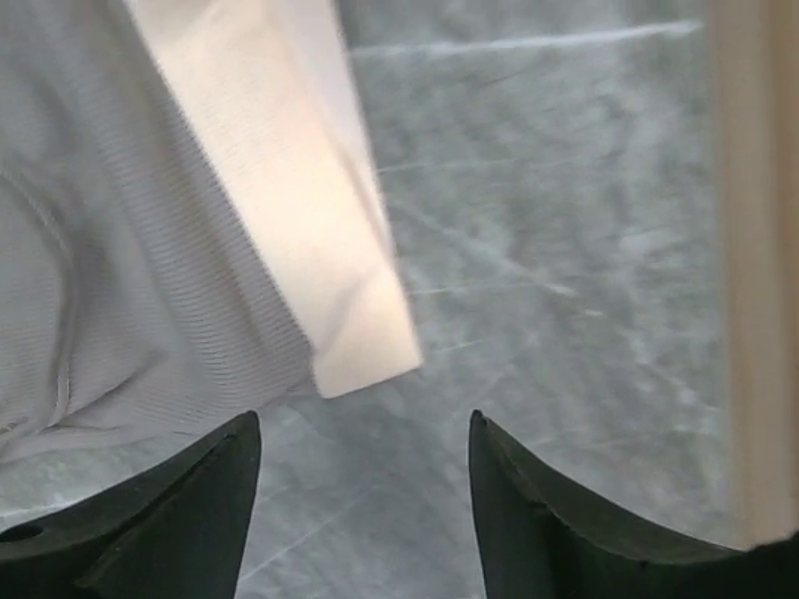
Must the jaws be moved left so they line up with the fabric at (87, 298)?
Yes
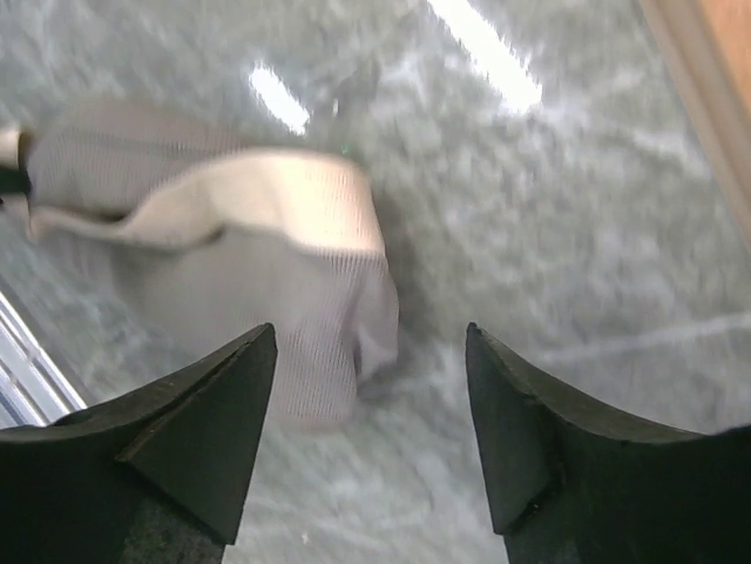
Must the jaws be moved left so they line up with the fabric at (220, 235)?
Yes
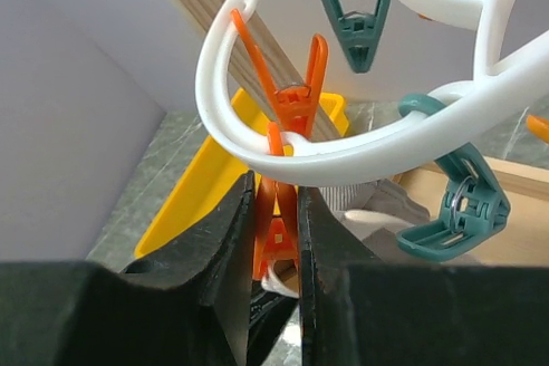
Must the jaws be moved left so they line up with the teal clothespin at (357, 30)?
No
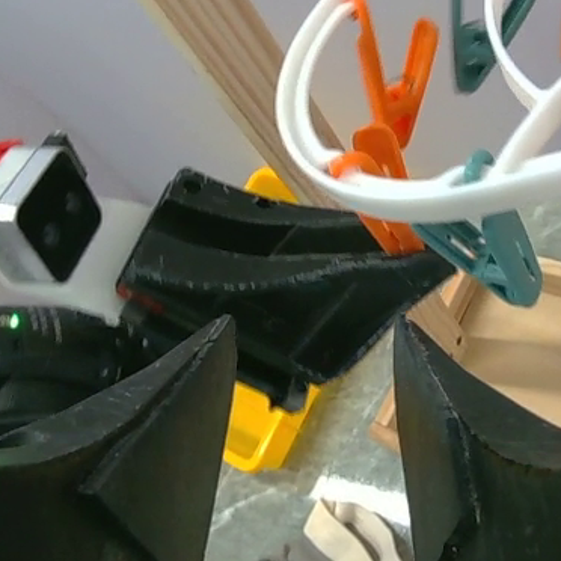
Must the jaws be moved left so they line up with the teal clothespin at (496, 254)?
No
